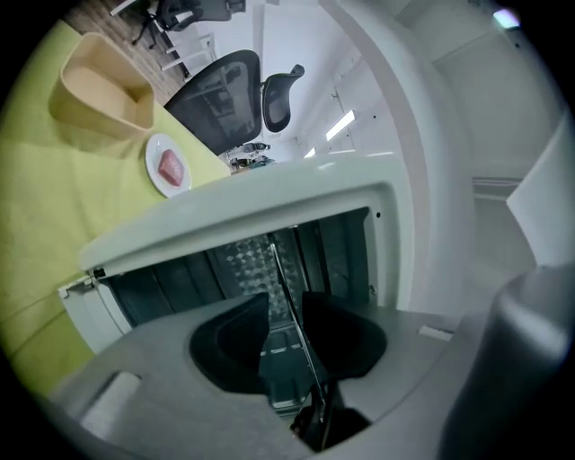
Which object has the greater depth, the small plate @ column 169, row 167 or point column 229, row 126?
Point column 229, row 126.

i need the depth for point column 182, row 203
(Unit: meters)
0.062 meters.

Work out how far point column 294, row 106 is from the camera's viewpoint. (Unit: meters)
3.160 meters.

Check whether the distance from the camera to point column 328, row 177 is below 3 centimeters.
Nope.

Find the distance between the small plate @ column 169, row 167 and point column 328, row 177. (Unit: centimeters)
31.7 centimeters.

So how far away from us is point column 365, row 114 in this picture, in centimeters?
213.0 centimeters.

